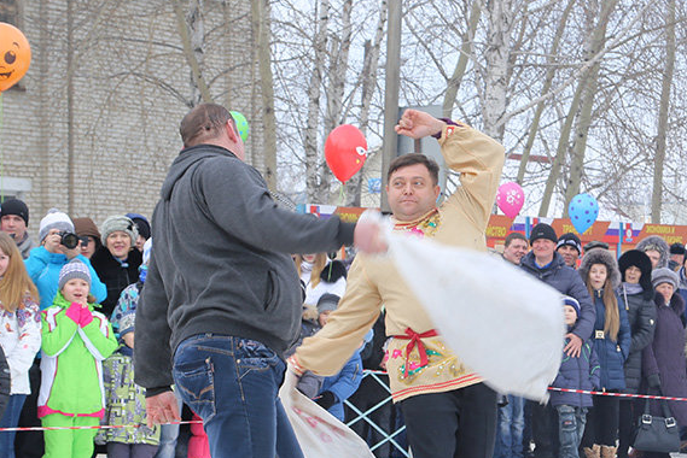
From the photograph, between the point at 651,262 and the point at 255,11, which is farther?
the point at 255,11

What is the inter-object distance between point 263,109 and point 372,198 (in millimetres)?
8524

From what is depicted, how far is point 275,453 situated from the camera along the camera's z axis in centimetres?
448

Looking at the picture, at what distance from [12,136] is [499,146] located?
19.1 meters

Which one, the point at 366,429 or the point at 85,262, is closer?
the point at 85,262

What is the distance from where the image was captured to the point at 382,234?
4.00 metres

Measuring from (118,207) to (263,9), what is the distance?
665 cm

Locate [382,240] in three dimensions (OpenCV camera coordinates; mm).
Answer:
(112, 33, 3993)

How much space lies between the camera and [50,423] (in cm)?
840

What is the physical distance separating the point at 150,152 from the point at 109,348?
56.2ft

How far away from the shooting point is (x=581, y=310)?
1112 centimetres

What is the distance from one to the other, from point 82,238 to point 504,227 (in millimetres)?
7991

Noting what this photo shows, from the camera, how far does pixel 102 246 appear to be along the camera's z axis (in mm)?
9859

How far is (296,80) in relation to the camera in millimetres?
23543

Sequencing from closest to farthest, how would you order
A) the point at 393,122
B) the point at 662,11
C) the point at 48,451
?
the point at 48,451 → the point at 393,122 → the point at 662,11

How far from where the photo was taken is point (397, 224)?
17.6 ft

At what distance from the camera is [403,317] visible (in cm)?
523

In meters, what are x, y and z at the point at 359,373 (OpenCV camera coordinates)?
(0.11, 1.04, 9.97)

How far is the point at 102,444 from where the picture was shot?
8913 millimetres

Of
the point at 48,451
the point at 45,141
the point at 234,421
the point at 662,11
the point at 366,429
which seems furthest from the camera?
the point at 45,141

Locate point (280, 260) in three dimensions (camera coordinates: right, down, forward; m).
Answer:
(-0.20, 0.10, 4.46)

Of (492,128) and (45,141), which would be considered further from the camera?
(45,141)

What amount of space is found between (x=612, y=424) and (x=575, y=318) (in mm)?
1360
